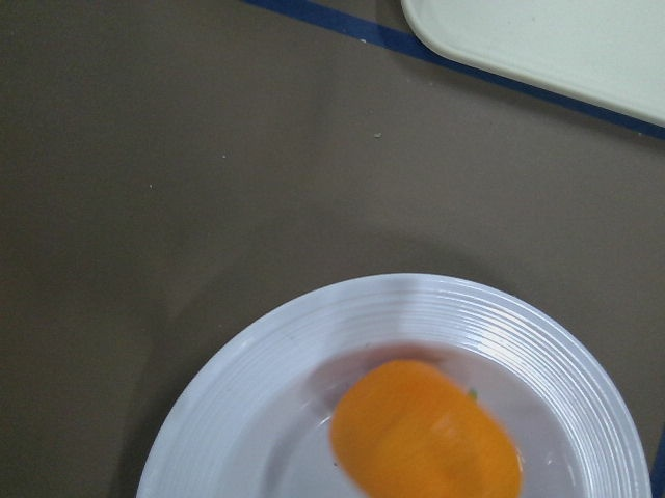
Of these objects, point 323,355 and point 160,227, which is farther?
point 160,227

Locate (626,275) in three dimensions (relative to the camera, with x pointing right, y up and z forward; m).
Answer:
(0.151, -0.013, 0.247)

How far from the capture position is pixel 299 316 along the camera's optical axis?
0.643 ft

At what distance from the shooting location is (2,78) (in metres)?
0.217

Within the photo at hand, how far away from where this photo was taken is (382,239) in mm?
235

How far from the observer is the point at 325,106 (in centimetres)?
23.1

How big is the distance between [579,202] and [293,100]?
0.498ft

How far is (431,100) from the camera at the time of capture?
9.29 inches

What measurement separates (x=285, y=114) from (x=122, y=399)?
15.4 cm

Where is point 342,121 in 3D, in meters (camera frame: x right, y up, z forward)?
(0.005, 0.062, 0.232)

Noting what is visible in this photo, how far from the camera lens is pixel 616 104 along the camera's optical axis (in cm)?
23.5

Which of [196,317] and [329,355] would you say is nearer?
[329,355]

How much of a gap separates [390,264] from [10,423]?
19.0cm

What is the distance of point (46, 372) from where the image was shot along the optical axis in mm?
220

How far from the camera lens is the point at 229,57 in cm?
22.7

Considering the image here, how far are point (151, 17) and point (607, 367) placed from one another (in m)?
0.283

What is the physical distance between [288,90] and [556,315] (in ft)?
0.571

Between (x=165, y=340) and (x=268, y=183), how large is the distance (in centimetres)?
8.8

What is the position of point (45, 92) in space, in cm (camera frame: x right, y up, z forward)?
(-13.1, 7.2, 21.9)

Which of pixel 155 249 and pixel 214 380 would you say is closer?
pixel 214 380

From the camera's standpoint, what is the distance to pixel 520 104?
0.240m
